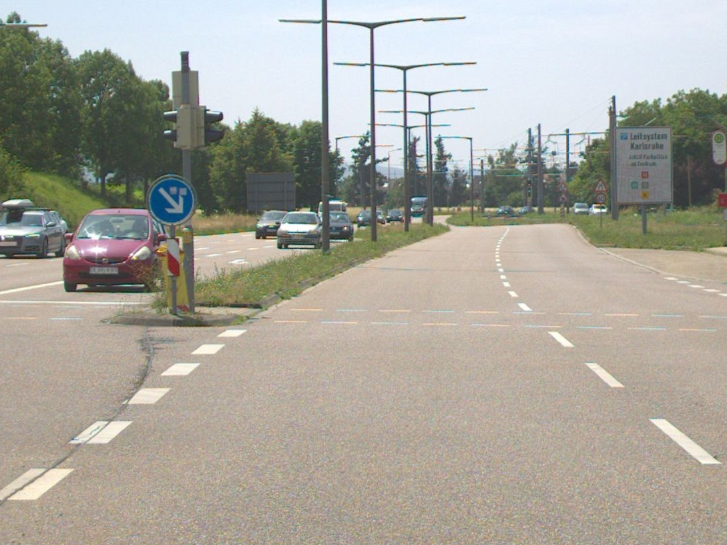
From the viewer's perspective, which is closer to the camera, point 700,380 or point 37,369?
point 700,380

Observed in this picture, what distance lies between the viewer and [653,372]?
21097 mm

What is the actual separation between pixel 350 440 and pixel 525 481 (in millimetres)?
2534

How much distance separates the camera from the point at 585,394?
1886 cm

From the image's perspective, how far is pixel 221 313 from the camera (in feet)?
99.1

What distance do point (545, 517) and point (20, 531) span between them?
8.38 ft

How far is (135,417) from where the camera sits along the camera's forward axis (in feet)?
55.5

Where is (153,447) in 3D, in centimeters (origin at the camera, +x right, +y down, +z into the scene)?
(-136, 112, 1485)

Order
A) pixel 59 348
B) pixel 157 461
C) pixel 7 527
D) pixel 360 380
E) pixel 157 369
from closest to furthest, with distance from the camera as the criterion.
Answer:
pixel 7 527
pixel 157 461
pixel 360 380
pixel 157 369
pixel 59 348

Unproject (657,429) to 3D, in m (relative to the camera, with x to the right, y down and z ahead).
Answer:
(2.05, 1.09, 15.85)

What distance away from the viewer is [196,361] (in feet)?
74.2

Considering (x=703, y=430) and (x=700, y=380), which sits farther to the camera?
(x=700, y=380)

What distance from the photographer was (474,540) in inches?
414

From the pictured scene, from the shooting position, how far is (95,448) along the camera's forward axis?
580 inches

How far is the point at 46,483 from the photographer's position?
12.9 metres

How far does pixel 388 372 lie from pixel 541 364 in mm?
2017

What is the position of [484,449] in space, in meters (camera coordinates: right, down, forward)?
(0.77, 1.13, 14.66)

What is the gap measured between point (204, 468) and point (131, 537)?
9.35 ft

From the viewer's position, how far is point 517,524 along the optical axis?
36.4 ft

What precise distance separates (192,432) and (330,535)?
5.17 meters

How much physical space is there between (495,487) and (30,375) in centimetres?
895

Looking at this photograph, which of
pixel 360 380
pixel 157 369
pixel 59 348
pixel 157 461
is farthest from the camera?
pixel 59 348

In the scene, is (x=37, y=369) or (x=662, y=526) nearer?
(x=662, y=526)
